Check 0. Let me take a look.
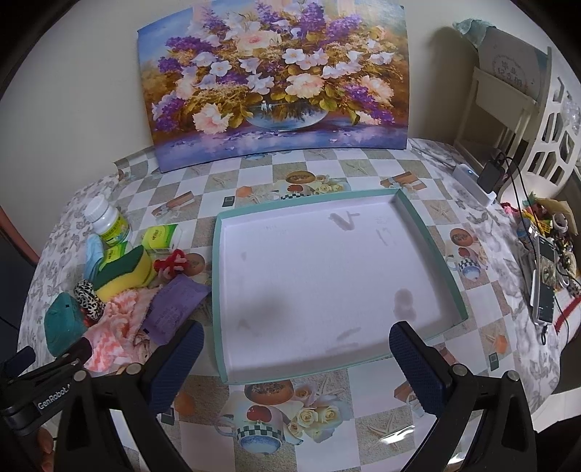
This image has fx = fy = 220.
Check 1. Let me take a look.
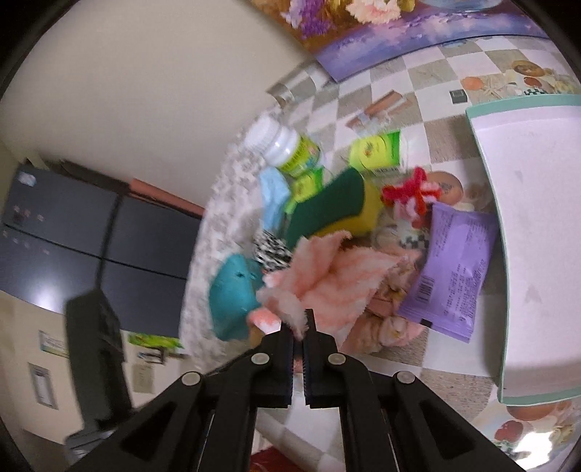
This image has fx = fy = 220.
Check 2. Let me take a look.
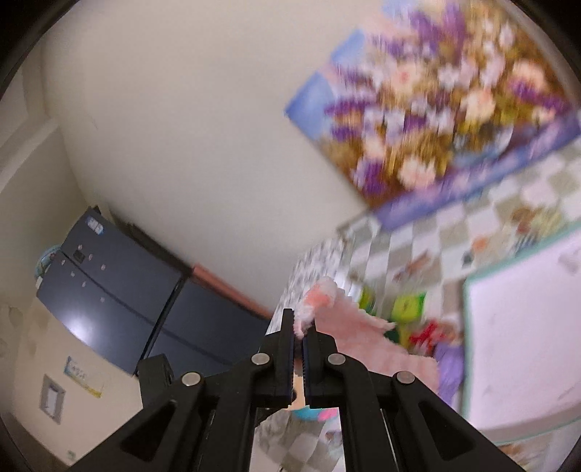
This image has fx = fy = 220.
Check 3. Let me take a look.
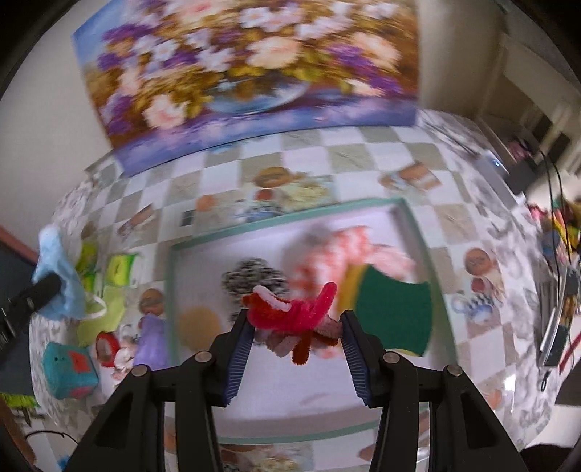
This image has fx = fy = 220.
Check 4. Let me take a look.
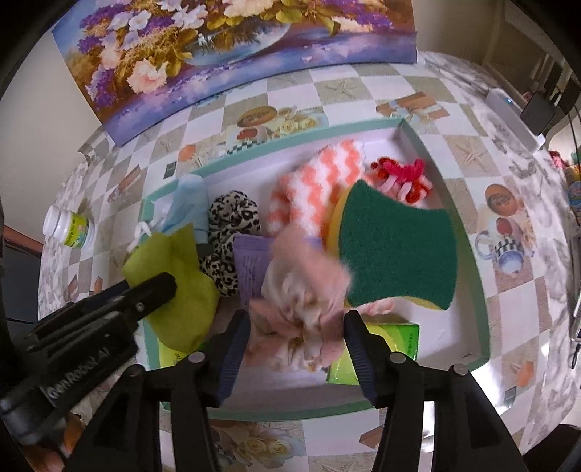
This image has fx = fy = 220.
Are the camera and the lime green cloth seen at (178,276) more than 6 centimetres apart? yes
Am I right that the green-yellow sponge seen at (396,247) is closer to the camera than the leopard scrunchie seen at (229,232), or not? yes
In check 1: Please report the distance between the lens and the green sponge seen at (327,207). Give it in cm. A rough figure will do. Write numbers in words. twenty centimetres
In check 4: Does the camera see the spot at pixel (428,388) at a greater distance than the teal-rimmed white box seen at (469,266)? no
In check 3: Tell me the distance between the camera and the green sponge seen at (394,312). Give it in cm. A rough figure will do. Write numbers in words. seventeen centimetres
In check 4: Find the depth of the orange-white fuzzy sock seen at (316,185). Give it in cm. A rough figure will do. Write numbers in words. fourteen centimetres
